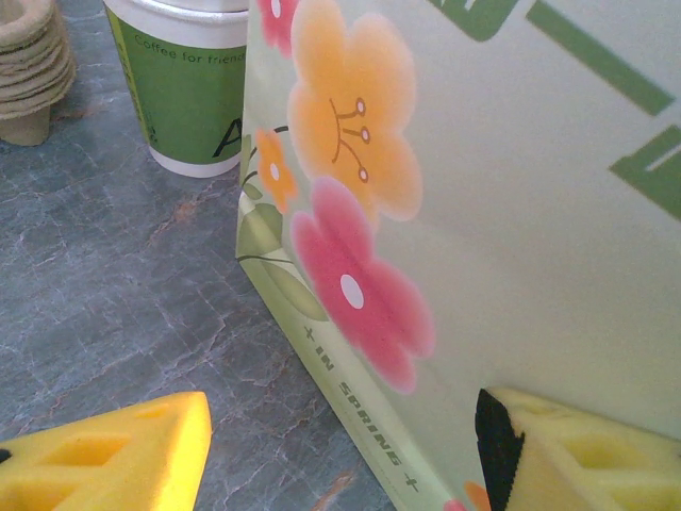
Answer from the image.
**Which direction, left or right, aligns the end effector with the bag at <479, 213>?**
right

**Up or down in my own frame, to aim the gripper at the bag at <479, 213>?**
up

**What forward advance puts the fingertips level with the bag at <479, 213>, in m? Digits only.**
0.01

